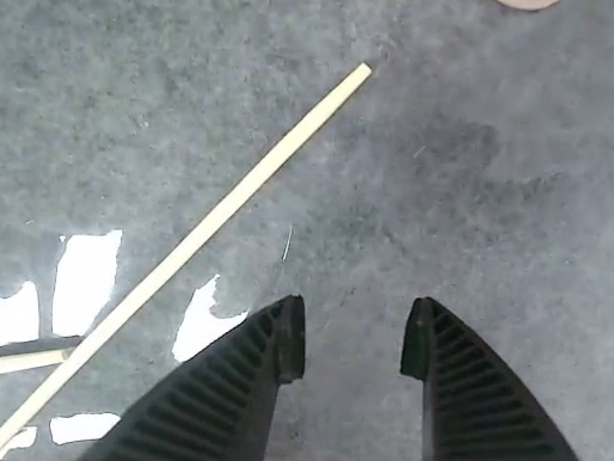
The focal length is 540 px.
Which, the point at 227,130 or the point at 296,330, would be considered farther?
the point at 227,130

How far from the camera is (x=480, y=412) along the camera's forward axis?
0.300ft

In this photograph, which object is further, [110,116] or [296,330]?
[110,116]

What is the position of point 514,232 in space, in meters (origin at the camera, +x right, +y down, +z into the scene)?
(0.074, 0.001, 0.187)

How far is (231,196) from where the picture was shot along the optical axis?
7.29 inches

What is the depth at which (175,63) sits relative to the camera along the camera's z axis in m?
0.179

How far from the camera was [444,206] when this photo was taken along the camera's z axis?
18.6cm

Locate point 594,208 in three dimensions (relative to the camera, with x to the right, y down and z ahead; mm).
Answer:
(102, -8, 186)

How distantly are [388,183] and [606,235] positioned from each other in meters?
0.081

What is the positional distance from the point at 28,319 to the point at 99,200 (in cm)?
4.9

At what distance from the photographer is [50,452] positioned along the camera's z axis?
0.661ft

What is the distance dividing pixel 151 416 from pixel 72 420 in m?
0.128

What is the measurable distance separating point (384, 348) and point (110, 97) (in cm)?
12.7

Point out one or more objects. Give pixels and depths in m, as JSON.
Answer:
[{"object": "loose chopstick", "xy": [185, 247], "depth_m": 0.188}]

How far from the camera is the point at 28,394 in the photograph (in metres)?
0.198

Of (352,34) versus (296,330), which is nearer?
(296,330)

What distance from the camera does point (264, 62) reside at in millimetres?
179

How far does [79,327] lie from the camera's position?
0.194 meters
